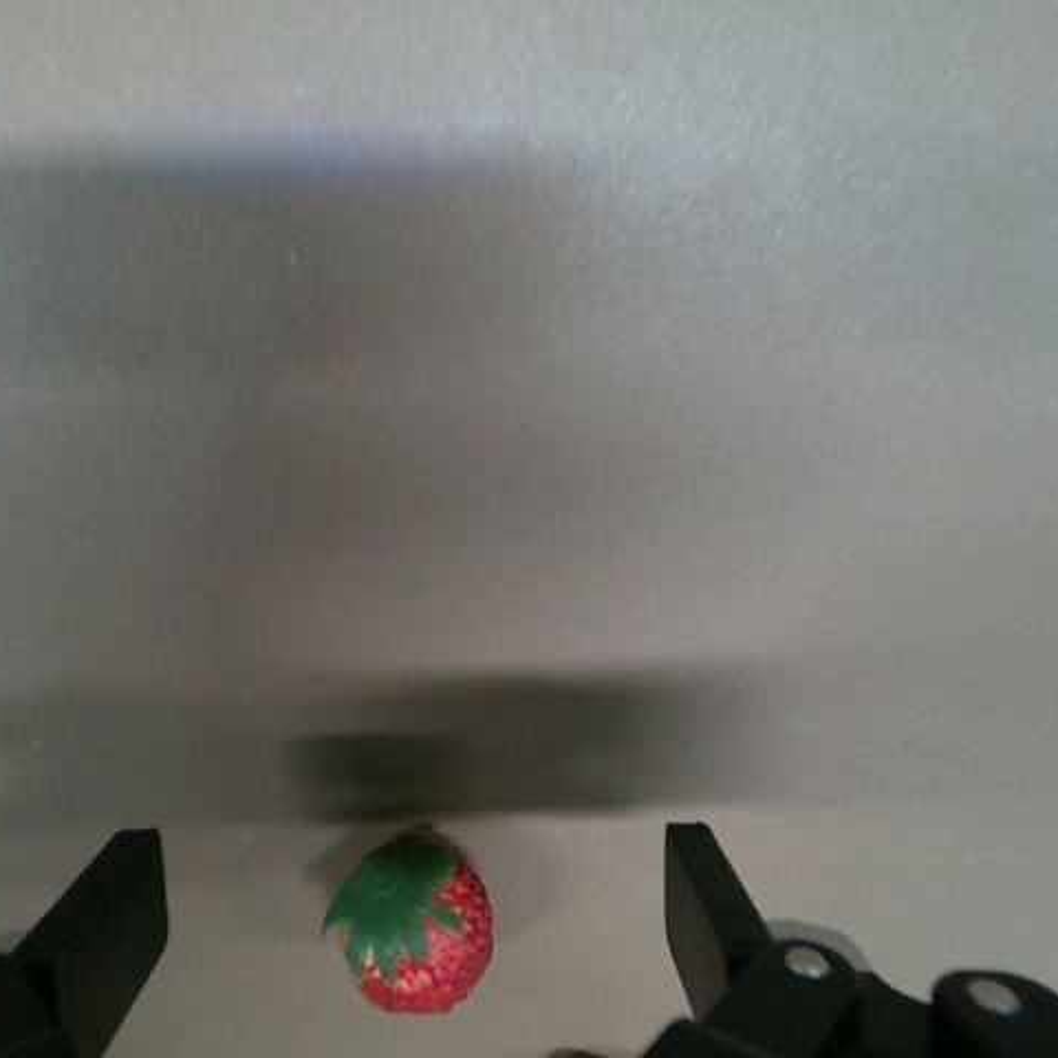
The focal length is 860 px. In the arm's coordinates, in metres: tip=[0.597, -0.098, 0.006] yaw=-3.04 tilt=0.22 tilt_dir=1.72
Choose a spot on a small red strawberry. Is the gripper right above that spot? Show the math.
Small red strawberry: pixel (411, 915)
Going straight down, the gripper lands at: (419, 796)
Offset right in the picture ≈ -0.001 m
Offset up in the picture ≈ -0.011 m
Picture right, in the arm's axes = (cos(yaw), sin(yaw)) = (cos(-3.04), sin(-3.04)) = (-0.995, -0.101)
Picture up, in the arm's axes = (-sin(yaw), cos(yaw)) = (0.101, -0.995)
Move = offset right · picture right + offset up · picture up = -0.001 · (-0.995, -0.101) + (-0.011) · (0.101, -0.995) = (0.000, 0.011) m
Target = tip + move = (0.597, -0.098) + (0.000, 0.011) = (0.597, -0.087) m
Distance to move = √(0.000² + 0.011²) = 0.011 m
Lined up (within 0.02 m)? 0.011 < 0.02, so yes
